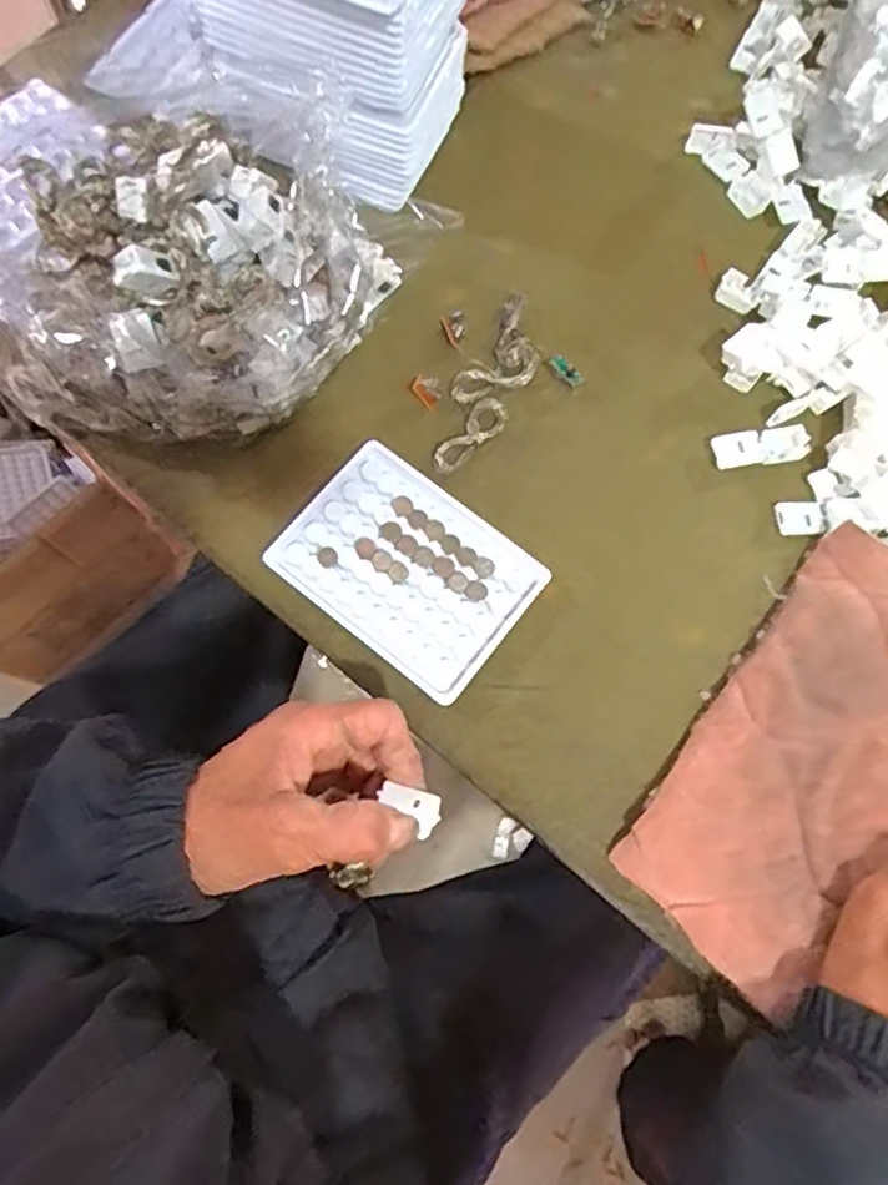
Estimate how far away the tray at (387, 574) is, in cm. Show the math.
Edge pixels: (316, 495), (501, 643)
Actual span ≈ 13.0 cm
Apparent span = sqrt((501 - 316)^2 + (643 - 495)^2) = 237 px
Focal length ≈ 760 px
Depth = focal length * actual span / apparent span = 760 * 13.0 / 237 = 41.7 cm
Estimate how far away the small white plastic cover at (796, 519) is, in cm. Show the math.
Edge pixels: (774, 519), (825, 519)
Actual span ≈ 2.9 cm
Apparent span = 825 - 774 = 51 px
Depth = focal length * actual span / apparent span = 760 * 2.9 / 51 = 43.2 cm
